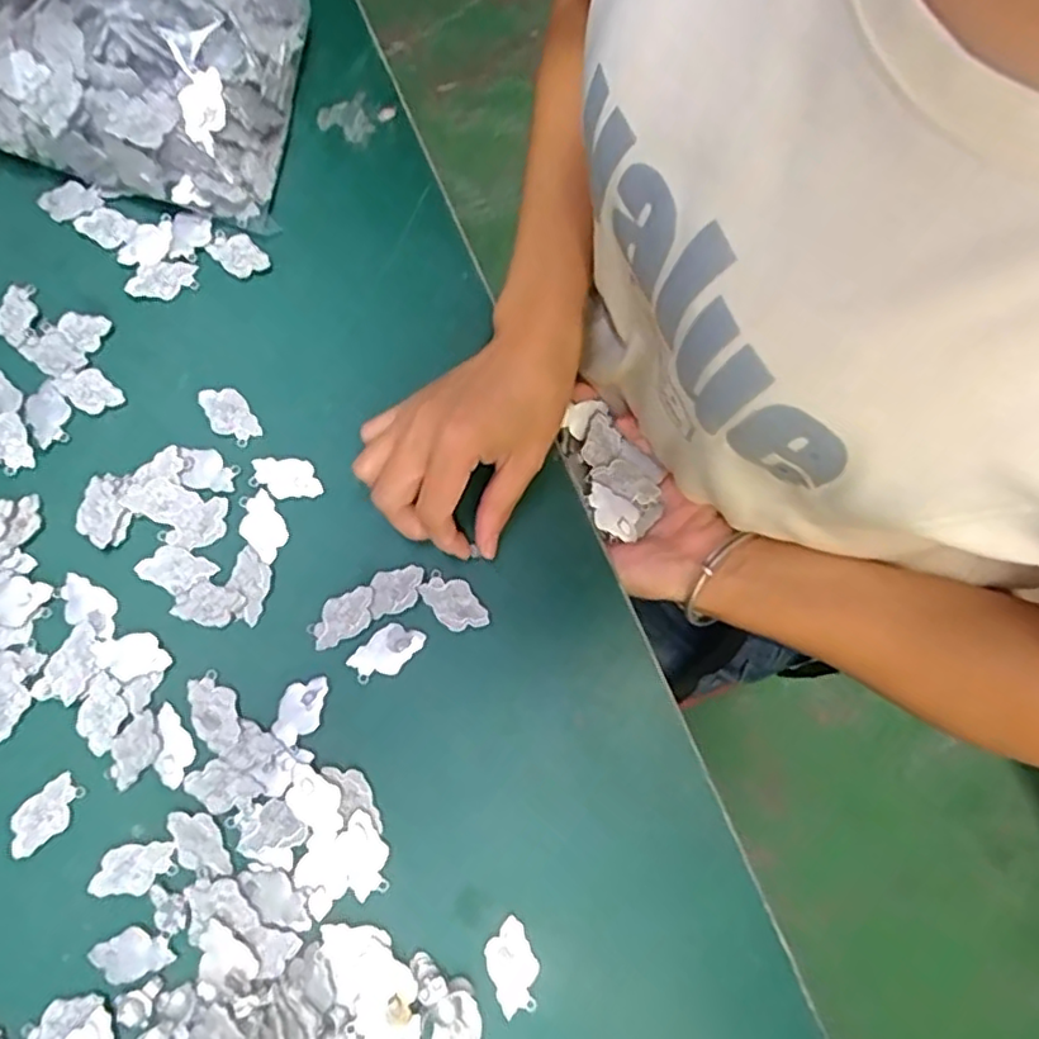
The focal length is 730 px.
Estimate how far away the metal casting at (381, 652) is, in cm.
36.8
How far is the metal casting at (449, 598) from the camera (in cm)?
37.3
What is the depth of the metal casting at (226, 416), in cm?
39.7
